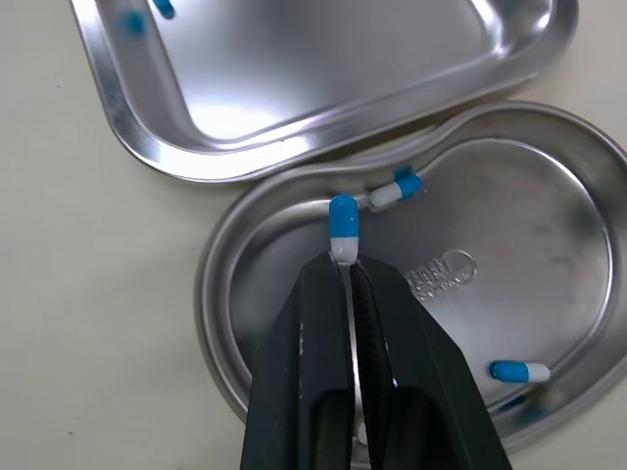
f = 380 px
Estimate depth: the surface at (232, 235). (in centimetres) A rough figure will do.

approx. 14 cm

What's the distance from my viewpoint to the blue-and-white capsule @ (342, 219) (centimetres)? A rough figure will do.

approx. 10 cm

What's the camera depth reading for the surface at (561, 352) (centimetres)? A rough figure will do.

approx. 15 cm

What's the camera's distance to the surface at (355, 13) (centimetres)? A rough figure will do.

approx. 19 cm

